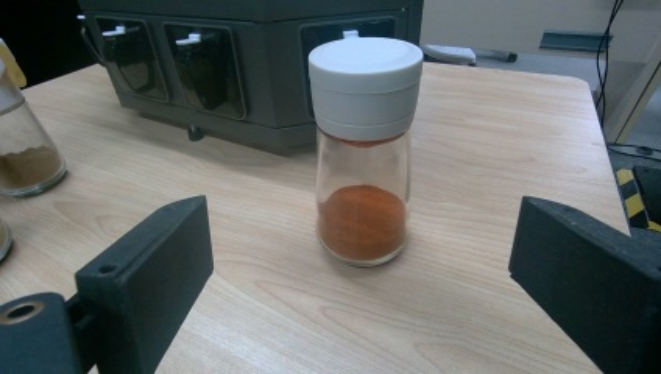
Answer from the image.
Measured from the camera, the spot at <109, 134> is 44.0 centimeters away.
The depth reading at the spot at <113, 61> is 37.2 centimeters.
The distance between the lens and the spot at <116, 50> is 36.2 centimeters.
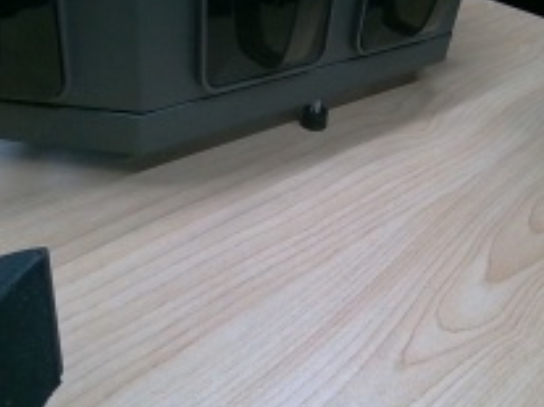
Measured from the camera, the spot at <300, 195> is 27.5 centimeters away.
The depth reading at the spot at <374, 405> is 18.0 centimeters.
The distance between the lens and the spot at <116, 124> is 24.0 centimeters.
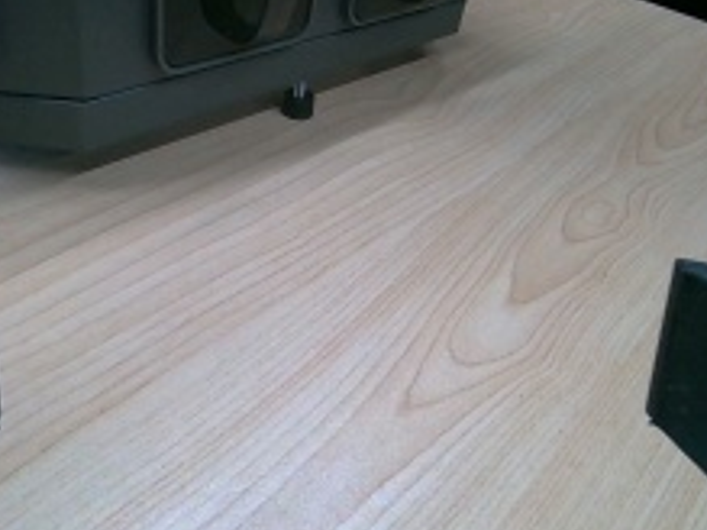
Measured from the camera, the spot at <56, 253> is 22.0 centimeters away.
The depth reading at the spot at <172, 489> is 16.6 centimeters.
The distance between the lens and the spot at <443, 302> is 24.5 centimeters.
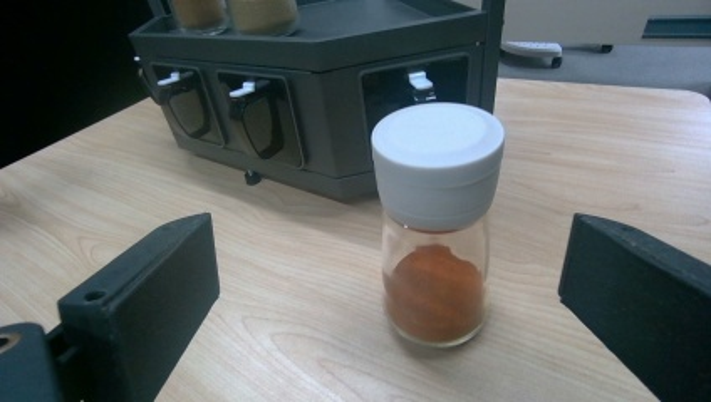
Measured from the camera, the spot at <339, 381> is 23.3 centimeters away.
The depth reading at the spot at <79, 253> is 36.7 centimeters.
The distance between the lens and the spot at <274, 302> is 28.9 centimeters.
